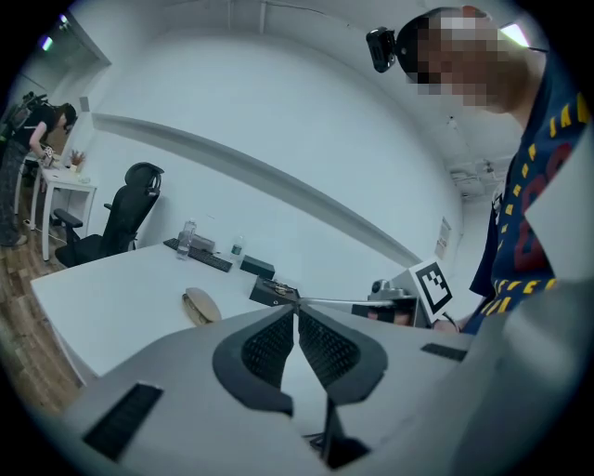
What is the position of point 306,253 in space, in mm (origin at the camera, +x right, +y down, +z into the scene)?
(81, 131, 1154)

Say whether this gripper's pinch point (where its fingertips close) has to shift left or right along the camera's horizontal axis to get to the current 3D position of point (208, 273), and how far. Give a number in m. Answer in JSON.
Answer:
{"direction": "left", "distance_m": 0.465}

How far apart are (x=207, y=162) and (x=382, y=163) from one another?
1.49 meters

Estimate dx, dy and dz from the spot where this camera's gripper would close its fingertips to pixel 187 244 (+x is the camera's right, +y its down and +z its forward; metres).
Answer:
(-0.573, -0.020, 0.504)

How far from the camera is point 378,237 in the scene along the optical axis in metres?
1.31

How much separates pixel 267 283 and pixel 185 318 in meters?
0.42

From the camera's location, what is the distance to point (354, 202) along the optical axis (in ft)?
3.41

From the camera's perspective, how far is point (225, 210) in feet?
3.22

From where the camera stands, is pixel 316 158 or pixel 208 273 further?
pixel 316 158

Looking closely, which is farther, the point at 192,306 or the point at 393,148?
the point at 393,148

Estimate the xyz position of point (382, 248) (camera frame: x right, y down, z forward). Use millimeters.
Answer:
(902, 116, 1337)

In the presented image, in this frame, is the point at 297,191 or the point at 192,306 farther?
the point at 297,191

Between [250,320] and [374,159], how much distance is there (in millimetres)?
1417

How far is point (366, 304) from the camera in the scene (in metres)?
0.13

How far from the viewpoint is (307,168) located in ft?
3.06

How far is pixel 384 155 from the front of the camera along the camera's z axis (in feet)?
3.53

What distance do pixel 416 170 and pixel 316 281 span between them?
1617 mm

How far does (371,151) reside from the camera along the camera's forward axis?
1039 millimetres

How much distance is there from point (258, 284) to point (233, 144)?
907mm

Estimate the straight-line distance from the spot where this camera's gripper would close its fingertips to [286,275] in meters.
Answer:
1.07

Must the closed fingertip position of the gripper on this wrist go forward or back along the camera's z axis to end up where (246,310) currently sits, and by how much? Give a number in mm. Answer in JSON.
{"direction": "forward", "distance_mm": 411}

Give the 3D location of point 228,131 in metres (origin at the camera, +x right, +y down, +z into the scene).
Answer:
(-0.476, -0.741, 0.785)

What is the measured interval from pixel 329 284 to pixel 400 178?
124.1cm

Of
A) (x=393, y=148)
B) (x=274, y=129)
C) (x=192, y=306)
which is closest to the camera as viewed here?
(x=192, y=306)

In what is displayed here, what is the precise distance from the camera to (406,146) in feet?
3.72

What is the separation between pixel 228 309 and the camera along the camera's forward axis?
0.47 metres

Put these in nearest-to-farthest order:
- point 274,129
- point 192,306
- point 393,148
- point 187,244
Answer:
point 192,306 → point 187,244 → point 274,129 → point 393,148
